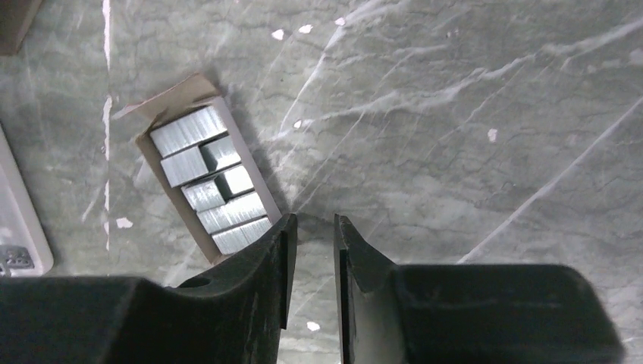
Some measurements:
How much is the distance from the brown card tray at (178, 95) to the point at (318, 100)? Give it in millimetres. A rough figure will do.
59
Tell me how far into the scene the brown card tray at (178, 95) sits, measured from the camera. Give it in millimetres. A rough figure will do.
137
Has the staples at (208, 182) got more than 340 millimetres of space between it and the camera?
No.
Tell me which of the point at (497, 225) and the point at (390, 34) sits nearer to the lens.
point at (390, 34)
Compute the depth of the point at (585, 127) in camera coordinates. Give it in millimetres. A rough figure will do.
127
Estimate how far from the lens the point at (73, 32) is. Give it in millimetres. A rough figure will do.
134
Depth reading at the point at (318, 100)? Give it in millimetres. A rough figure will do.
134
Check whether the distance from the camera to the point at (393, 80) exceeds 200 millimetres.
No.
